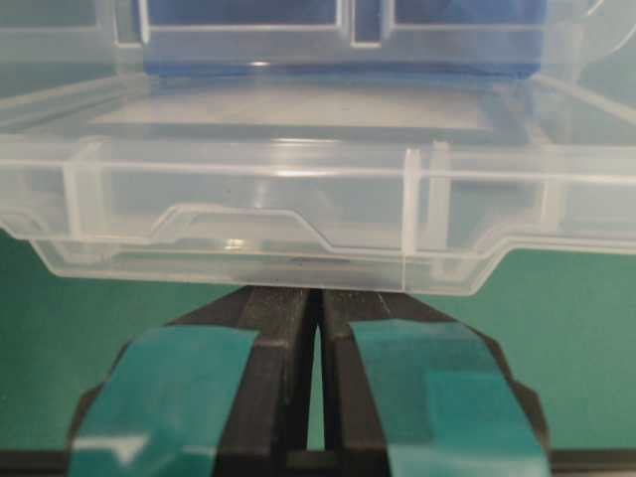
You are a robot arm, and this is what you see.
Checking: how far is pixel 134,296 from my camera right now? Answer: 0.311m
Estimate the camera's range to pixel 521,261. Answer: 0.279m
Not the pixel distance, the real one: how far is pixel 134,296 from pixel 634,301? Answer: 0.231m
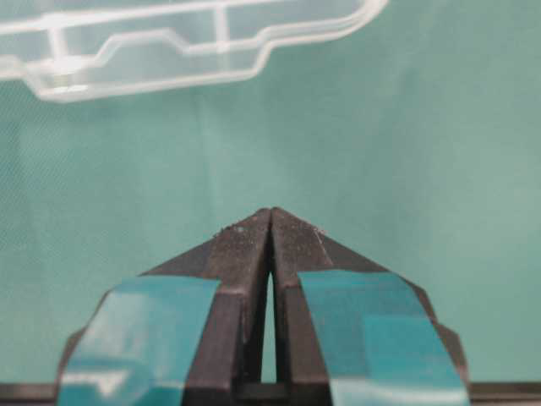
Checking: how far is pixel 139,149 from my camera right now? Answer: 0.233m
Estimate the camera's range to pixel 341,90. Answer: 0.234m
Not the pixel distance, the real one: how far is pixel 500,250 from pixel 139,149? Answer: 0.178m
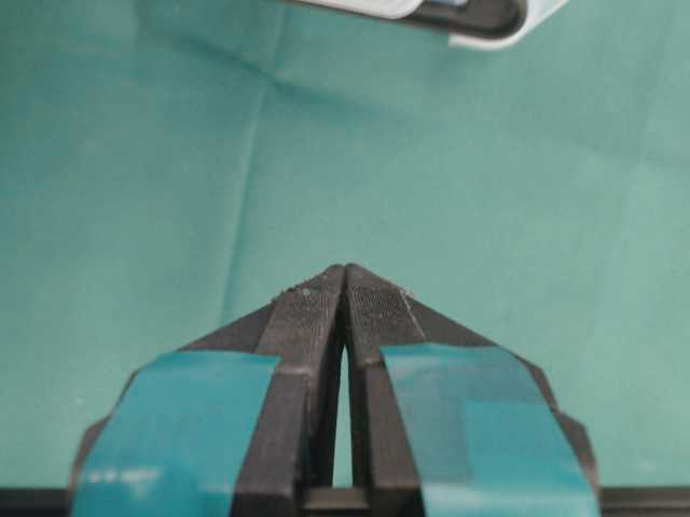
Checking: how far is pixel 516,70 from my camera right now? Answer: 0.310m
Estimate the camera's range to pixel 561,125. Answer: 0.312m
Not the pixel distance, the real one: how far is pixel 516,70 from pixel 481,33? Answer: 0.104m
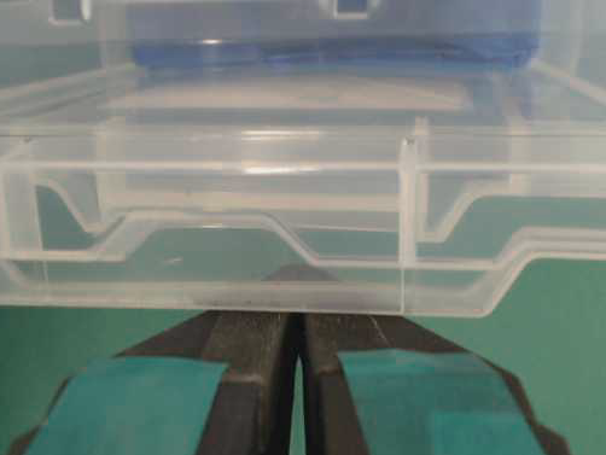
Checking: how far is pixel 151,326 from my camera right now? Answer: 0.353m
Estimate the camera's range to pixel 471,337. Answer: 0.335m
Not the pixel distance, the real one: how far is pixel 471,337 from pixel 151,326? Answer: 0.144m
